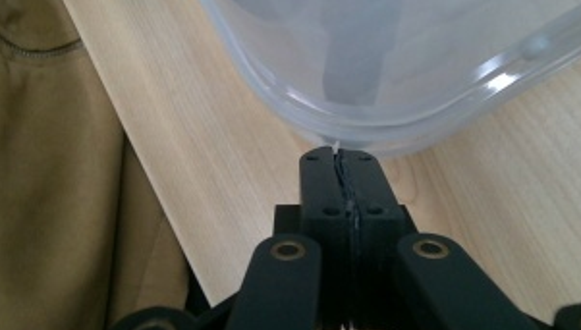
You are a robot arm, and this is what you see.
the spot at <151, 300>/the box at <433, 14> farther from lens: The spot at <151, 300>.
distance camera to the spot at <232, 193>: 22 cm.
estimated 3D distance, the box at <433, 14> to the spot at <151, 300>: 25 cm.
